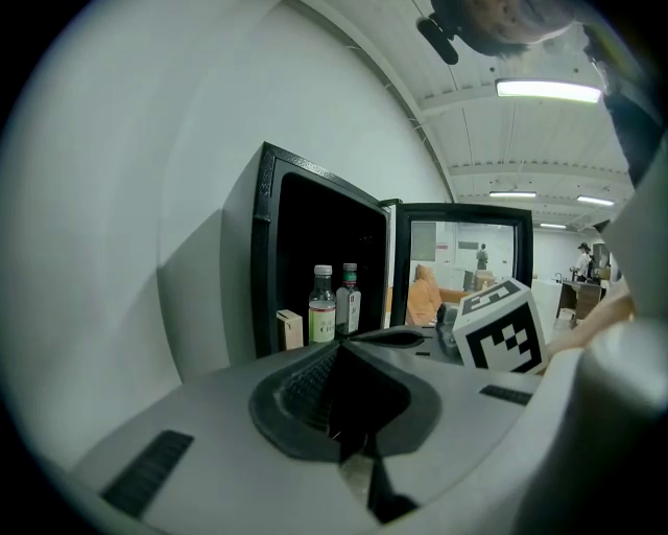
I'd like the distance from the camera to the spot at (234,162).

about 41.4 centimeters

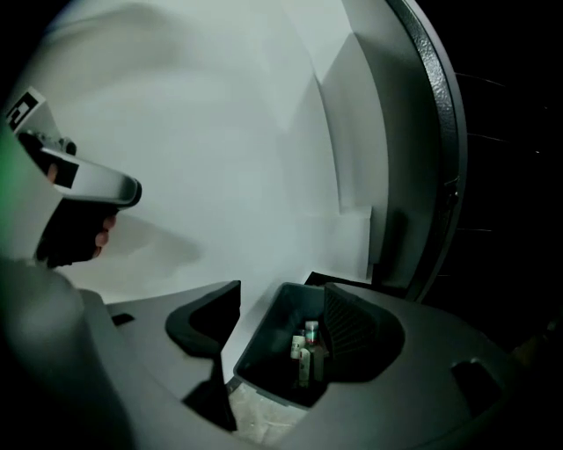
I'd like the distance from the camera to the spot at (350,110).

about 32.8 centimeters

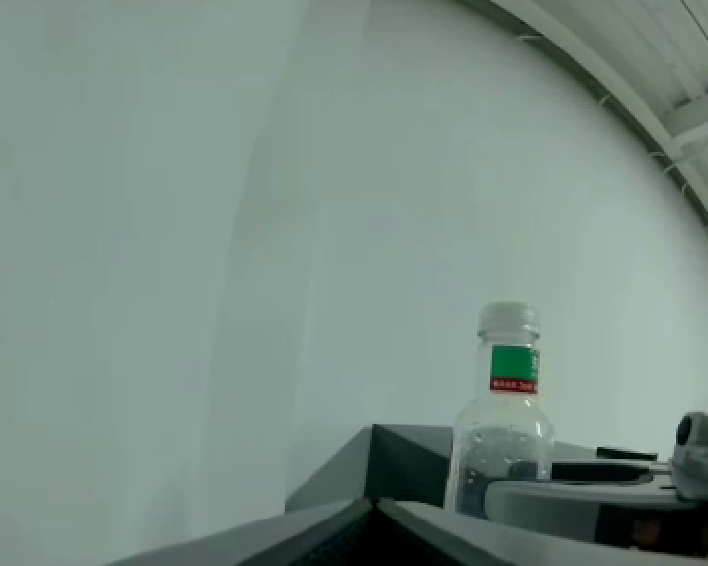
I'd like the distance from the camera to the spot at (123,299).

about 41.0 centimeters

